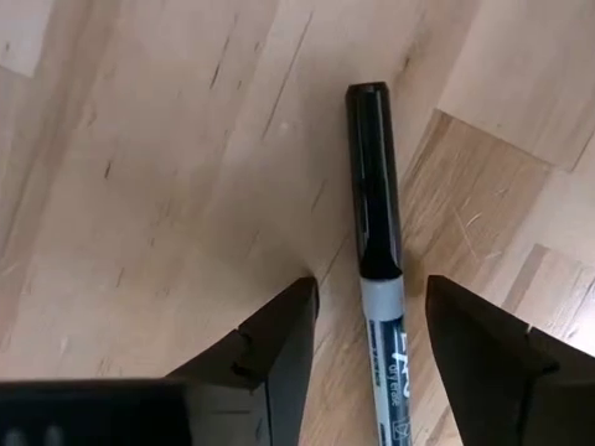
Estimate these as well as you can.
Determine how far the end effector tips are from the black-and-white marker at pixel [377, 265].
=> 0.7 in
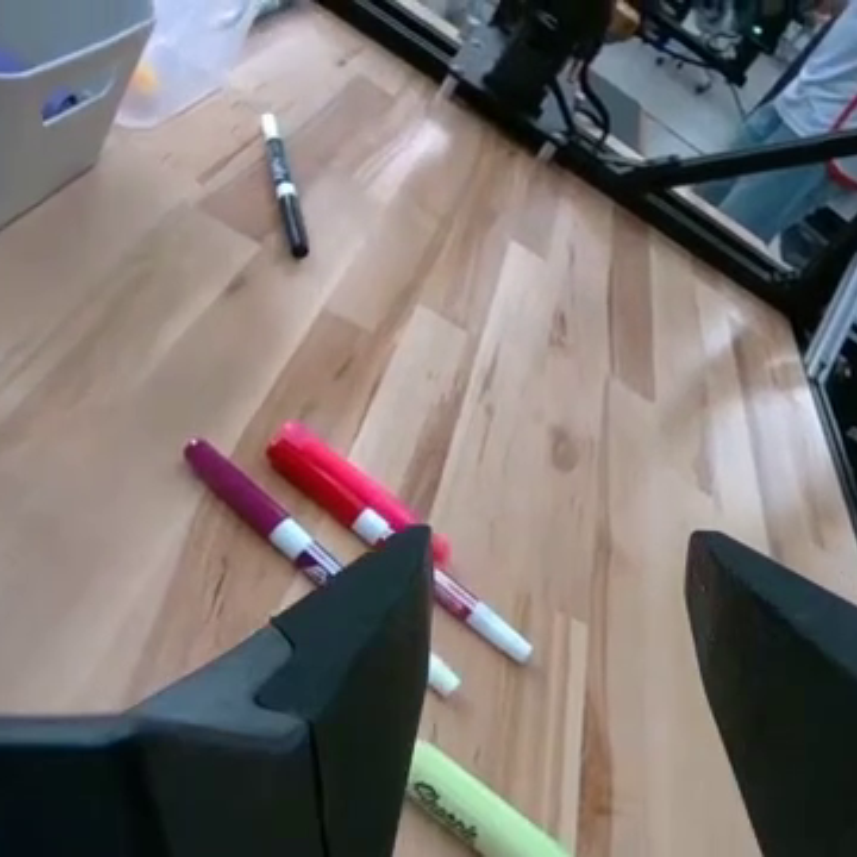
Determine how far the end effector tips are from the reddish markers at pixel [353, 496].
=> 9.1 in
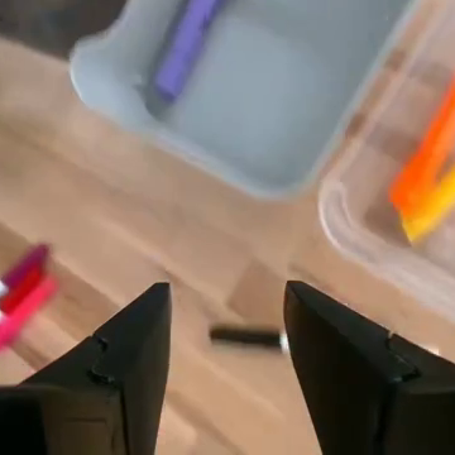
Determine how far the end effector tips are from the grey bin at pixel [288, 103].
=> 7.1 in
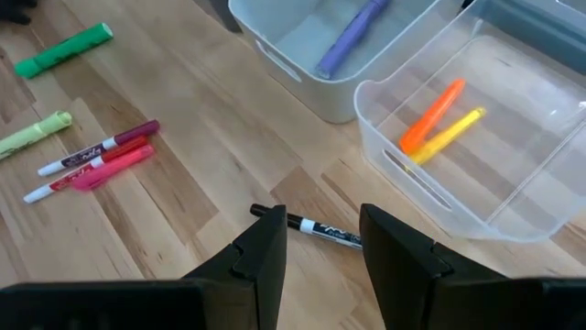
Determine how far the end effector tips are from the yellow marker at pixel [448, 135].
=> 7.4 in
